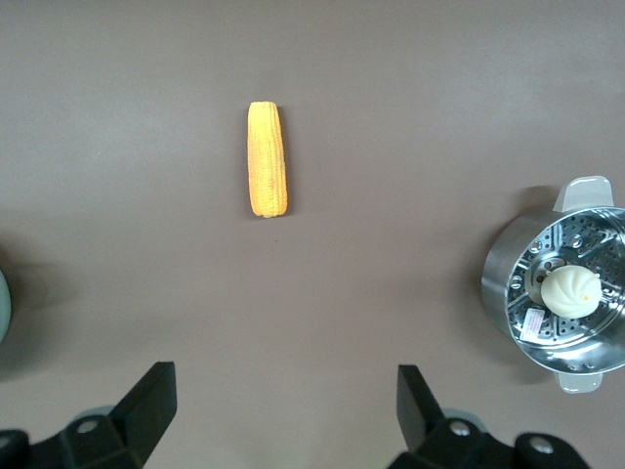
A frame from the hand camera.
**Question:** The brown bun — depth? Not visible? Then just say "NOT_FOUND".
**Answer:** NOT_FOUND

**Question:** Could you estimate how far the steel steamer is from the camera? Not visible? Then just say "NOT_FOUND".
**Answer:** 51.7 cm

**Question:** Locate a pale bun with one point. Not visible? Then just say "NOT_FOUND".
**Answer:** 568,290

